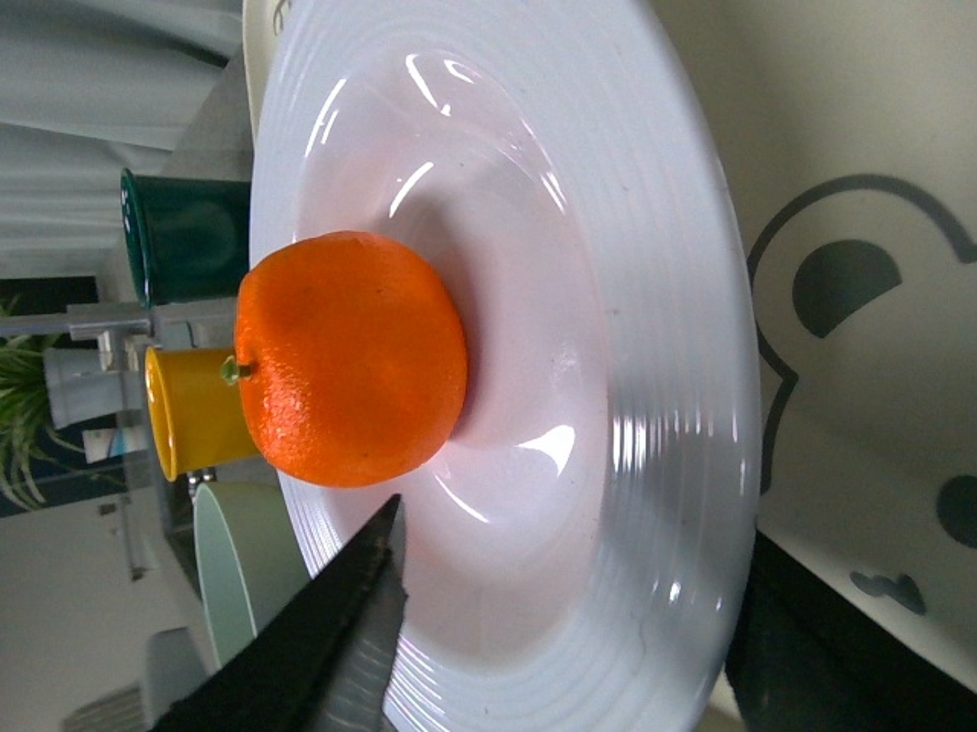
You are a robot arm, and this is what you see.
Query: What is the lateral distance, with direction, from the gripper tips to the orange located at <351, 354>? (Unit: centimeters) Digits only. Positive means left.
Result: +4.3
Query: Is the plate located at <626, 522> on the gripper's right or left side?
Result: right
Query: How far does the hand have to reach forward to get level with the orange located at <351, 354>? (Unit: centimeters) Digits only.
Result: 5.9
